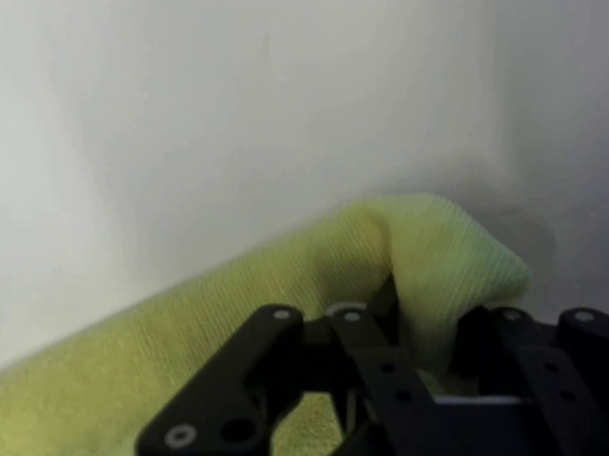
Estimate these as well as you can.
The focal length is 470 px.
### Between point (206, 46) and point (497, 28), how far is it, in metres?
0.103 metres

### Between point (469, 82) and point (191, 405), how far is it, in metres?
0.141 metres

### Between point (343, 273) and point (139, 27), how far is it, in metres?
0.112 metres

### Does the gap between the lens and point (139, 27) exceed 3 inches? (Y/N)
Y

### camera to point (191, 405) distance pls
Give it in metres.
0.092 metres

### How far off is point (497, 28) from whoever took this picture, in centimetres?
16.2 centimetres

